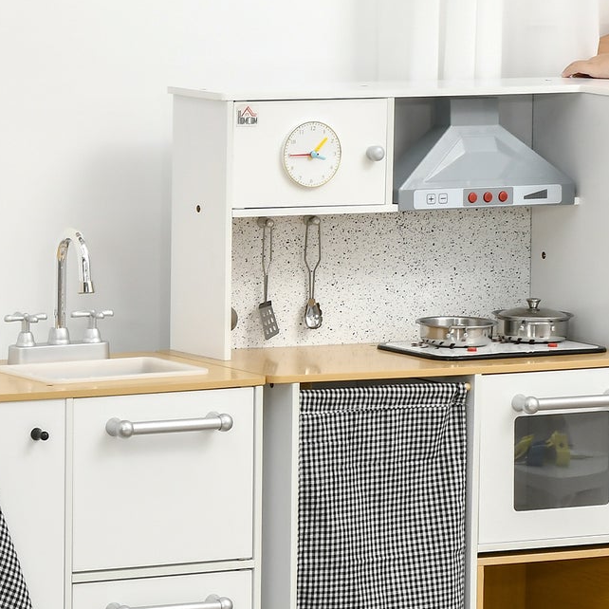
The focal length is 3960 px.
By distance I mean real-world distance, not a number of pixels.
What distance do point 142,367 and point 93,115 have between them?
1.69 feet

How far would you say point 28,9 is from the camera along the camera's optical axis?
20.3 ft

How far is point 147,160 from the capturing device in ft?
20.9

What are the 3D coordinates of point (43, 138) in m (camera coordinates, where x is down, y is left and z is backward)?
(-0.26, 0.41, -6.23)

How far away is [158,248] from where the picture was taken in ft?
21.1

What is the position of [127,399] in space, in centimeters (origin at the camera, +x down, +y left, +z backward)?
(13, 25, -554)

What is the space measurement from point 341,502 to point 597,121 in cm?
87

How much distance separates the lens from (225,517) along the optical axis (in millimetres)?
5679

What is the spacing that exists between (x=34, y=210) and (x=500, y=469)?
859 millimetres

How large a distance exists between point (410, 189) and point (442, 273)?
0.51 meters

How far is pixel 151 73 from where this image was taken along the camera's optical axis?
6.35 m

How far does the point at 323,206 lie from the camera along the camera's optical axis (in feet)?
19.8

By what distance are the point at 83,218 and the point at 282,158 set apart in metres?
0.47

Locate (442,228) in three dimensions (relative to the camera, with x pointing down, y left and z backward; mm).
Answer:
(-128, -231, -6610)

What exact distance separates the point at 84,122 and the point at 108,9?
0.61ft

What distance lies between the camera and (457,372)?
5.91 metres

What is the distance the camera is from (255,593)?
5.74 metres

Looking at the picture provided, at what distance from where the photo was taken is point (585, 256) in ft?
21.1
